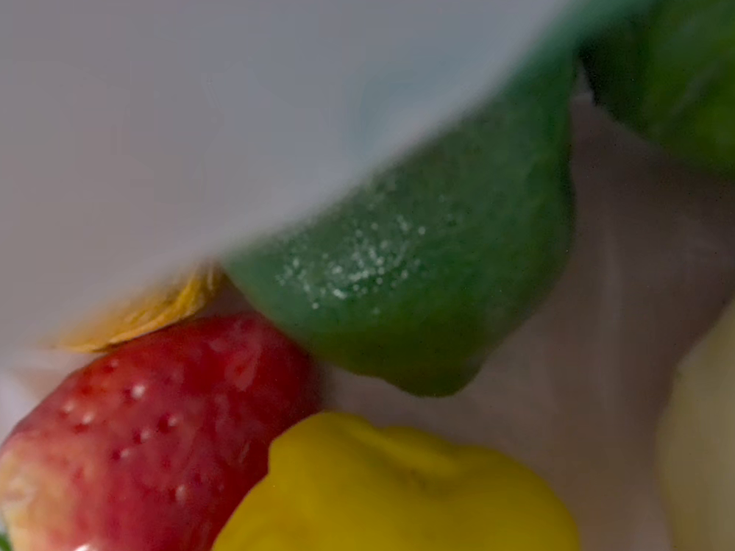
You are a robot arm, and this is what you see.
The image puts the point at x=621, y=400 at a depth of 4.0 in.
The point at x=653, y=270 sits 4.0 in from the camera.
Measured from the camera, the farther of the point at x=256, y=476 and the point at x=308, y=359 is the point at x=308, y=359.
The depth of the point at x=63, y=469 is 3.6 in.
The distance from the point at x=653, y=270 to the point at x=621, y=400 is 1.0 in.
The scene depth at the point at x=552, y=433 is 4.2 in.
